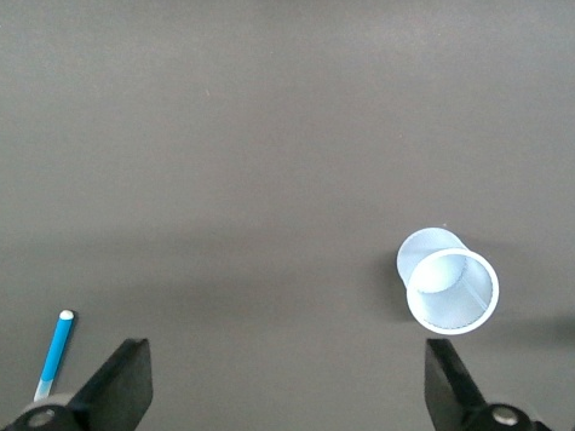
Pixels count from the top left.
i need the depth for the spot at pixel (459, 419)
In centimeters, please. Just the number.
11.5
100 cm: is the spot at pixel (55, 264) farther than that from the camera? Write 1 for yes and 0 for no.
0
Does the spot at pixel (15, 311) lie beyond 41 cm of the camera? Write 1 for yes and 0 for no.
1
How far is the spot at pixel (402, 400) from me, looking through this camera (centimeters)? Just the number.
59.8
